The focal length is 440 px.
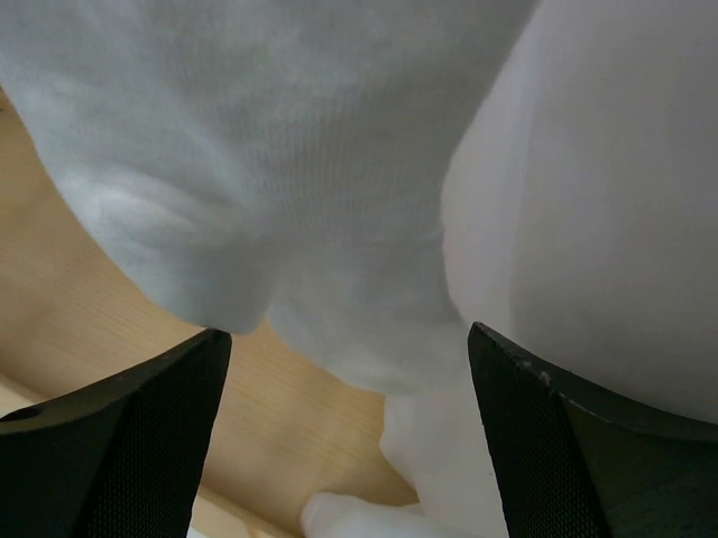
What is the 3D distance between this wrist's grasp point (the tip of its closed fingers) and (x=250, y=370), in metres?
0.210

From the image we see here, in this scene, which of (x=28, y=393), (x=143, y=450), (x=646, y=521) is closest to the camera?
(x=646, y=521)

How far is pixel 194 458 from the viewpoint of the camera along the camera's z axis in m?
0.118

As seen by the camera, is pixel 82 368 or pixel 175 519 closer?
pixel 175 519

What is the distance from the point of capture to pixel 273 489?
299 mm

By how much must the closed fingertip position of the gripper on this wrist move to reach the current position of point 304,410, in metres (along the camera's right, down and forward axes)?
(-0.036, 0.082, 0.175)

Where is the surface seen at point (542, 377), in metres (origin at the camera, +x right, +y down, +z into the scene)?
(0.041, 0.023, 0.098)

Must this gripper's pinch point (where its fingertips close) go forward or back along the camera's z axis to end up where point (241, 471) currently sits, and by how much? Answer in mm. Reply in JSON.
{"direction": "forward", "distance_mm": 154}

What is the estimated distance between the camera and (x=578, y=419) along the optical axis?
79mm

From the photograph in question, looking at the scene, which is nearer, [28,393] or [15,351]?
[28,393]

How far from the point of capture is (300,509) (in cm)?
29.4

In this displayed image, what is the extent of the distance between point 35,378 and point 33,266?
0.328 ft

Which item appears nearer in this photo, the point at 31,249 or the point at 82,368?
the point at 82,368

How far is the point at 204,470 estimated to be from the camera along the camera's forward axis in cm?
30.3

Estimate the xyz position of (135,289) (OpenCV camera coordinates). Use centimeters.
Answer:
(-18.5, 1.4, 36.2)

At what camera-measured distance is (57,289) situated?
35.9 cm

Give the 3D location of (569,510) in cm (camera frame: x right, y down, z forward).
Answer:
(3.9, 4.4, 8.1)

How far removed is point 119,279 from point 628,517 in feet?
1.267

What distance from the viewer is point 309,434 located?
31.6 cm

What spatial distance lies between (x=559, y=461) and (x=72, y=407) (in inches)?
3.65

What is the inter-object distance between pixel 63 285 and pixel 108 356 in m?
0.080

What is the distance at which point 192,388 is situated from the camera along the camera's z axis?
115 millimetres

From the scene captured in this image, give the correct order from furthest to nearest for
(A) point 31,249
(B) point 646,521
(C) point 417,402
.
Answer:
(A) point 31,249 > (C) point 417,402 > (B) point 646,521

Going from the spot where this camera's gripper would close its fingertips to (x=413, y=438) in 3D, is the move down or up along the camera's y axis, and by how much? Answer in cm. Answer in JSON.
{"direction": "down", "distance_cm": 7.7}

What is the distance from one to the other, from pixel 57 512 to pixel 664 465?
0.282ft

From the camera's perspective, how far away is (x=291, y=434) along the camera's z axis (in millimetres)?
316
